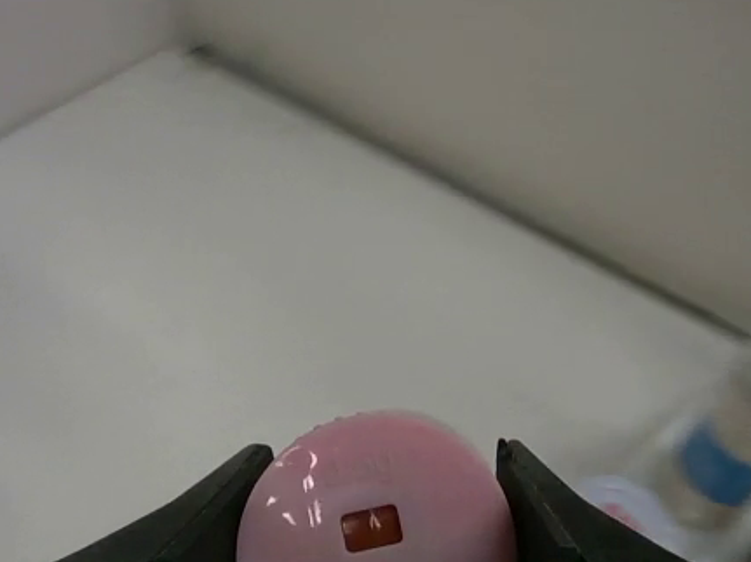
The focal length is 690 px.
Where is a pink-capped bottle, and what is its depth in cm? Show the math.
Position in the image: (378, 555)
Edge pixels: (237, 555), (514, 555)
Apparent size = 514 - 237 = 277 px
Physical size: about 4.5 cm
Distance from the camera = focal length * physical size / apparent size = 690 * 4.5 / 277 = 11.2 cm
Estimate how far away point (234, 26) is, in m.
0.71
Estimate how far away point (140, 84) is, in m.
0.70
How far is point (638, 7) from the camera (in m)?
0.45
